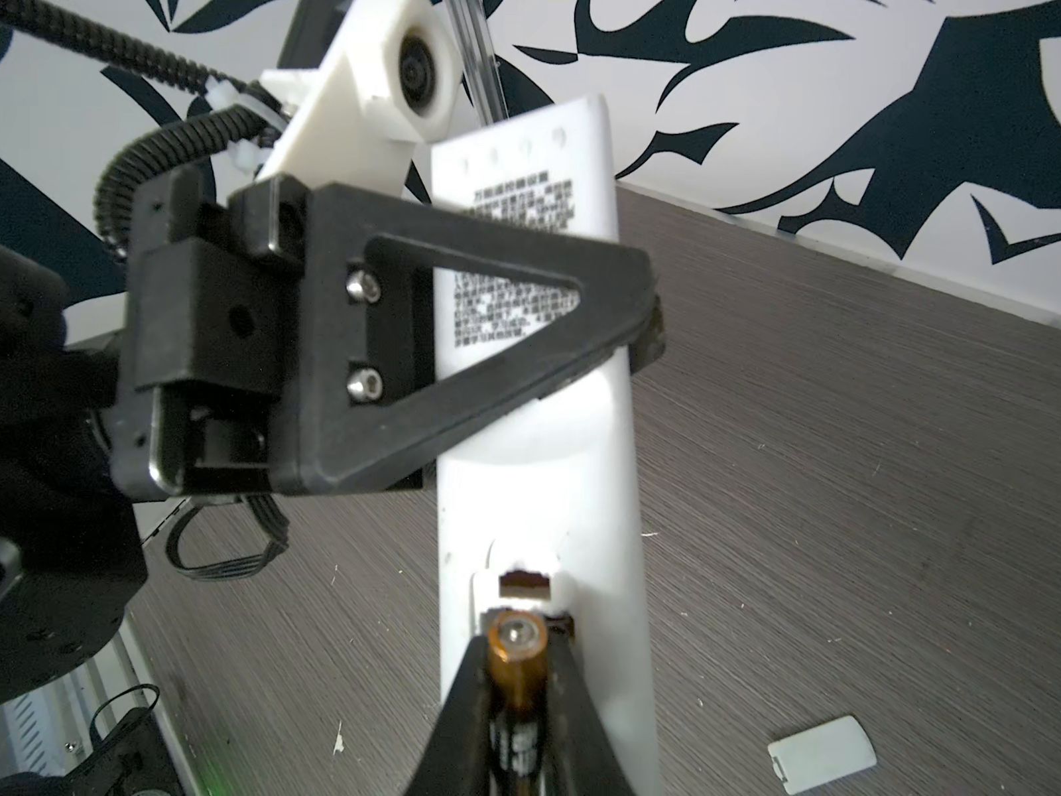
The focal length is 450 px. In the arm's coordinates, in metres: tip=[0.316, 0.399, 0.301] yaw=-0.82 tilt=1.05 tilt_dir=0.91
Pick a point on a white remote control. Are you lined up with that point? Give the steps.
White remote control: at (538, 483)
Going straight down, the gripper lands at: (515, 657)
Offset right in the image ~ 0.010 m
Offset up in the image ~ 0.031 m
Image right, in the arm's axes = (cos(yaw), sin(yaw)) = (cos(-0.82), sin(-0.82)) = (0.682, -0.731)
Image up, in the arm's axes = (-sin(yaw), cos(yaw)) = (0.731, 0.682)
Move = offset right * image right + offset up * image up = 0.010 * (0.682, -0.731) + 0.031 * (0.731, 0.682) = (0.029, 0.014) m
New position = tip + move = (0.316, 0.399) + (0.029, 0.014) = (0.345, 0.413) m
Length of the move = sqrt(0.029**2 + 0.014**2) = 0.032 m
Lined up (within 0.02 m)? 0.032 >= 0.02, so no
